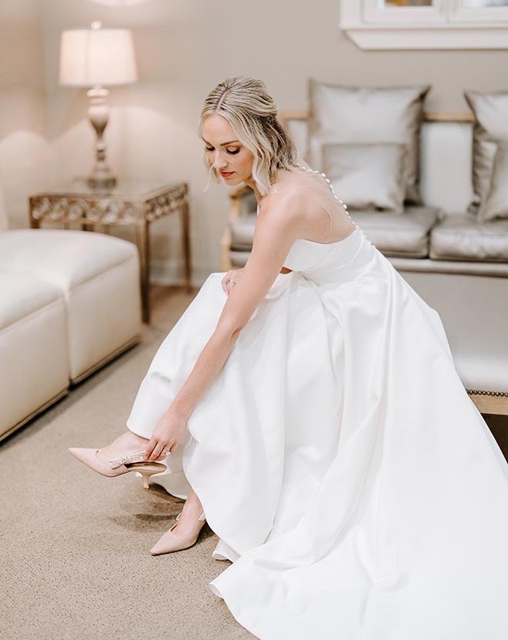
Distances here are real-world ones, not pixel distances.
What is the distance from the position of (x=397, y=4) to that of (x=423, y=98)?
0.49 meters

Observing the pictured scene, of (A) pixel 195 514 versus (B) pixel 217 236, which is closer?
(A) pixel 195 514

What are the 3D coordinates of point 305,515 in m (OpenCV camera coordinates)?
(0.12, 0.48, 2.04)

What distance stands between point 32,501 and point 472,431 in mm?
1254

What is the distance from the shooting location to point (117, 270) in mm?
3426

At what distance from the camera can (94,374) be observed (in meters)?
3.34

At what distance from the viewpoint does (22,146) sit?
14.5 feet

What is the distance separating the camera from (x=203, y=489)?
2062mm

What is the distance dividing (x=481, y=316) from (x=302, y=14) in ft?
7.39

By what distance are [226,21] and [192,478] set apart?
2902 mm

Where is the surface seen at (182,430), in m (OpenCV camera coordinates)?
(-0.17, 0.27, 2.05)

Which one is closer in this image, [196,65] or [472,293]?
[472,293]

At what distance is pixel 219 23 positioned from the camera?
14.0 feet

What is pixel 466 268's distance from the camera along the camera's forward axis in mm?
3605

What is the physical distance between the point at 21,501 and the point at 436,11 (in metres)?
2.98

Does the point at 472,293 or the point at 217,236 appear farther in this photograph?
the point at 217,236

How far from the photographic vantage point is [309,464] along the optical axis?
210cm

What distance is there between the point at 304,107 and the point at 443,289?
1790mm

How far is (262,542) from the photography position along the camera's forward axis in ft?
6.67

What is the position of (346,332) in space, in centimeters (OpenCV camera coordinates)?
(23, 3, 210)

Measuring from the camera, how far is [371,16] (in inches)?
161

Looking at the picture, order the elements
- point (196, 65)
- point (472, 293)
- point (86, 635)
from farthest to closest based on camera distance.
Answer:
1. point (196, 65)
2. point (472, 293)
3. point (86, 635)

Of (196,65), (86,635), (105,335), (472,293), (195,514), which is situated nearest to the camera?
(86,635)
